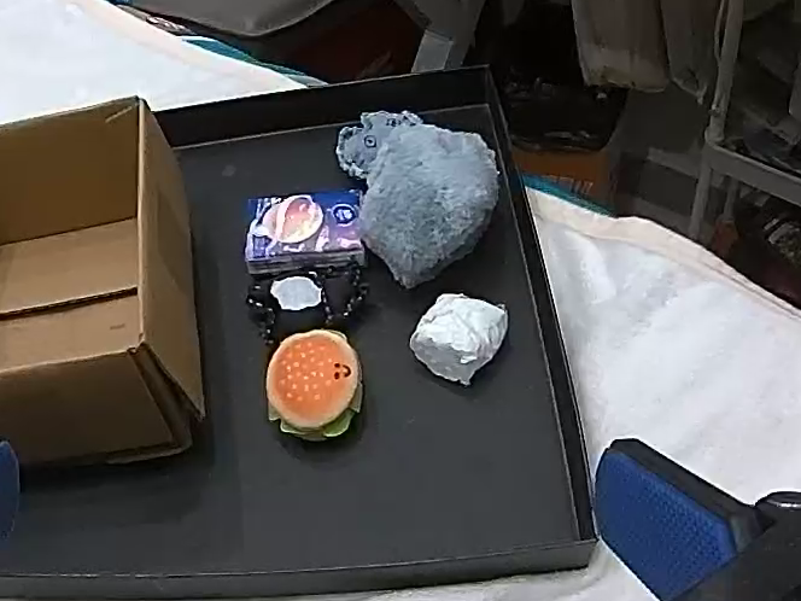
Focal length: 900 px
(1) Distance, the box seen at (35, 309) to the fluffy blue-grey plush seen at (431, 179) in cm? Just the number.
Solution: 24.5
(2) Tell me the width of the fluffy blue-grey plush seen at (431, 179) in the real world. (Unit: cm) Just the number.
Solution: 6.6
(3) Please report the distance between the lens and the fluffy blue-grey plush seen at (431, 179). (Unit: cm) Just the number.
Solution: 45.8
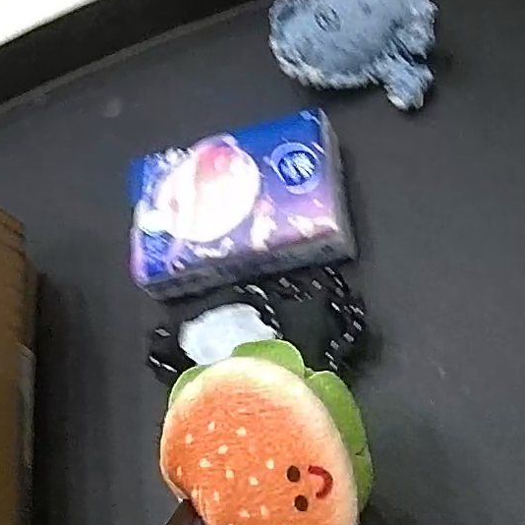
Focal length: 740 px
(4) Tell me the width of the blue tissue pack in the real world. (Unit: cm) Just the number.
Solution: 6.8
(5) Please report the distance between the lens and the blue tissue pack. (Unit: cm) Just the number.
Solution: 21.9
